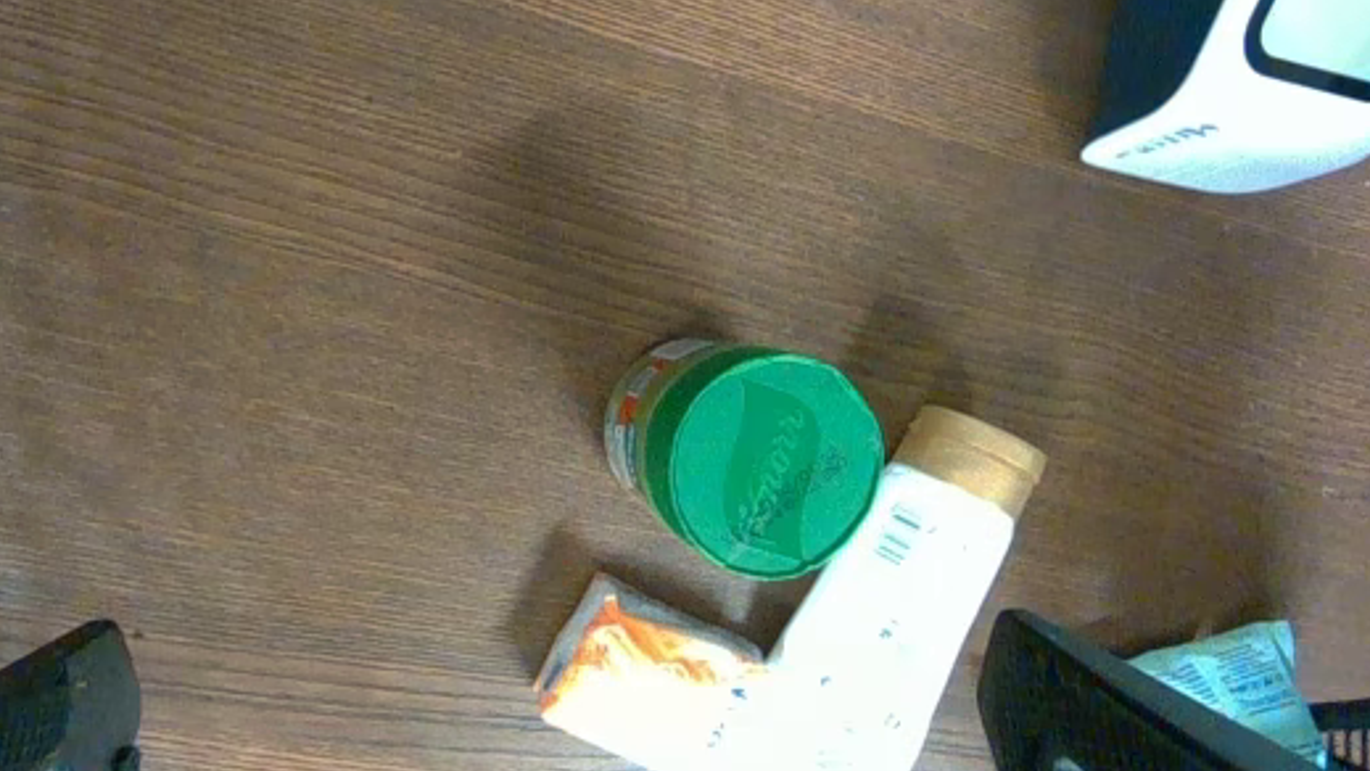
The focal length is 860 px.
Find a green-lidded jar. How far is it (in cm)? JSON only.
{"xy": [740, 426], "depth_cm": 24.1}
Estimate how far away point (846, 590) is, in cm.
31.3
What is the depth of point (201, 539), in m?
0.298
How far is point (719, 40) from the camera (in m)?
0.319
